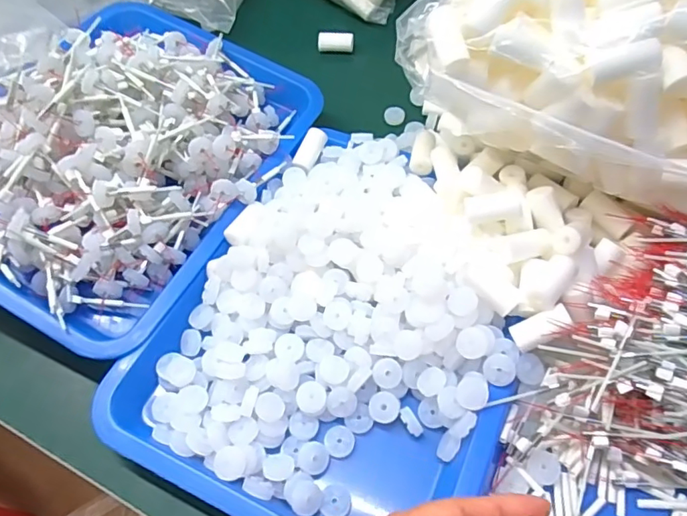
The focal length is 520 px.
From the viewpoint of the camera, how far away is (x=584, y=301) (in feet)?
1.153

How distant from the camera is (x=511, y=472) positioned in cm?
34.0

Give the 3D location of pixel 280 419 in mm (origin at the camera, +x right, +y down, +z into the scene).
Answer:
(-44, 113, 365)

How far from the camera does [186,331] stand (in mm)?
408

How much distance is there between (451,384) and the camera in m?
0.355

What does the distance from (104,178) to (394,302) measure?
0.249 metres

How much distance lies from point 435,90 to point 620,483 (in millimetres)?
290

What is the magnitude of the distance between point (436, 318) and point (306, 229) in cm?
12.4

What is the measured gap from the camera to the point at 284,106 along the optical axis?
0.536 m

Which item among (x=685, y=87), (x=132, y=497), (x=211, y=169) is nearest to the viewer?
(x=685, y=87)

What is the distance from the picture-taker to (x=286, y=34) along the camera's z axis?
642mm

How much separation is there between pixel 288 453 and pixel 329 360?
69 mm

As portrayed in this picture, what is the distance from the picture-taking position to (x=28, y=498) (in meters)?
1.144

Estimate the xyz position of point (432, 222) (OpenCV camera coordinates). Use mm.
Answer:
(70, -28, 415)

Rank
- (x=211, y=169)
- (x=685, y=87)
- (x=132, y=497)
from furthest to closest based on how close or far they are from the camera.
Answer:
1. (x=211, y=169)
2. (x=132, y=497)
3. (x=685, y=87)

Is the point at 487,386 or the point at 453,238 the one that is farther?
the point at 453,238

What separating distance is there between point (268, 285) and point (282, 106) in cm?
22.2

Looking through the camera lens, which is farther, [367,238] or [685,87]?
[367,238]

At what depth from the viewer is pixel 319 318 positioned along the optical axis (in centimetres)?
39.0

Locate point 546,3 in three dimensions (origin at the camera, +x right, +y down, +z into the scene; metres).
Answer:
(0.131, -0.165, 0.339)

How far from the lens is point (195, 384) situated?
1.245 feet

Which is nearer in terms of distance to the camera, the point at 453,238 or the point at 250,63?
the point at 453,238

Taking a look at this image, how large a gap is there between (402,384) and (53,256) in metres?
0.275
